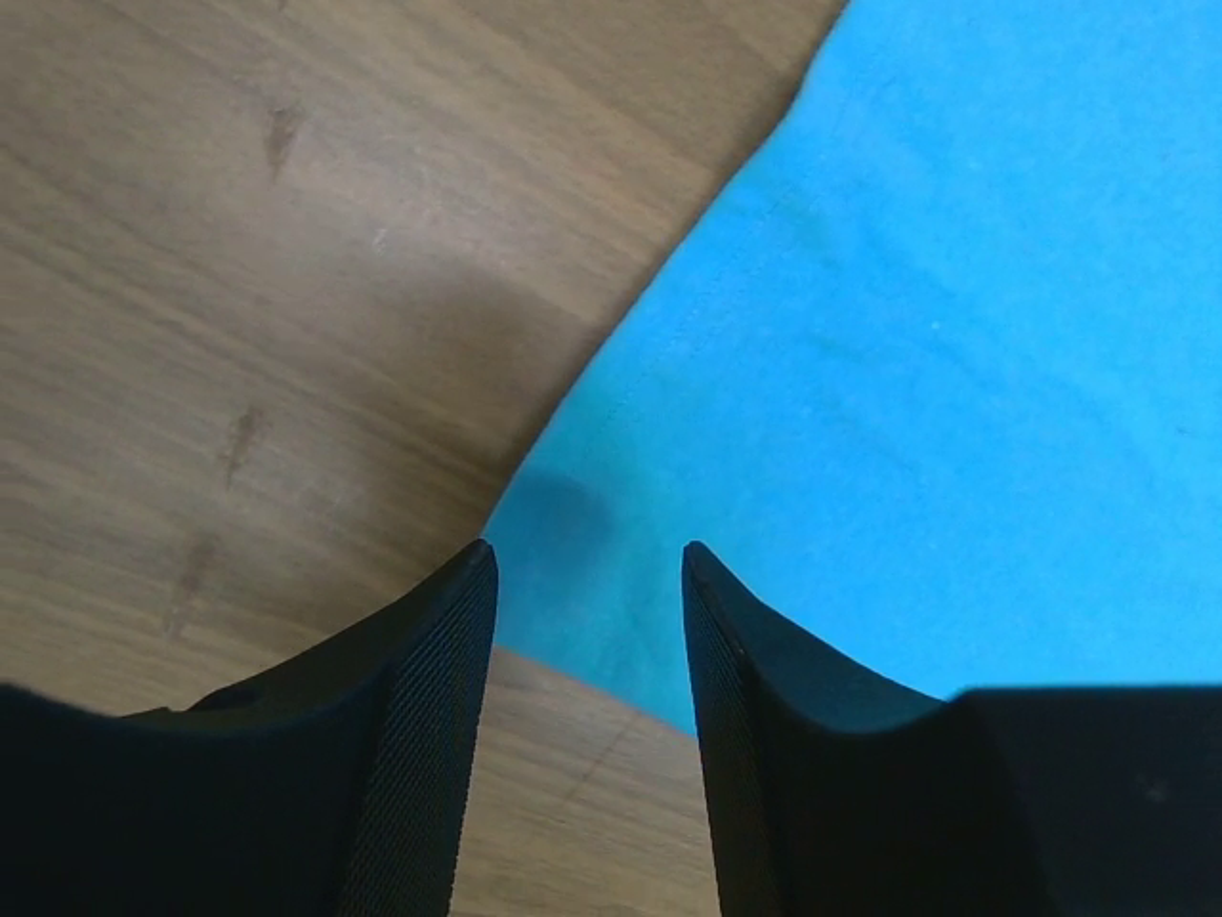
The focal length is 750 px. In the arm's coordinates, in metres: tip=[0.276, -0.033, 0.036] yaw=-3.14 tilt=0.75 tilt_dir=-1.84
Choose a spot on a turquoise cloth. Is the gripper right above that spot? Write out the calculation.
Turquoise cloth: at (913, 381)
Where the gripper would land: (565, 535)
Offset right in the picture ≈ 0.086 m
Offset up in the picture ≈ 0.034 m
Picture right, in the arm's axes = (cos(yaw), sin(yaw)) = (cos(-3.14), sin(-3.14)) = (-1.000, -0.002)
Picture up, in the arm's axes = (-sin(yaw), cos(yaw)) = (0.002, -1.000)
Move = offset right · picture right + offset up · picture up = 0.086 · (-1.000, -0.002) + 0.034 · (0.002, -1.000) = (-0.086, -0.034) m
New position = tip + move = (0.276, -0.033) + (-0.086, -0.034) = (0.190, -0.067) m
Length of the move = √((-0.086)² + (-0.034)²) = 0.092 m
Lined up (within 0.02 m)? 0.092 ≥ 0.02, so no
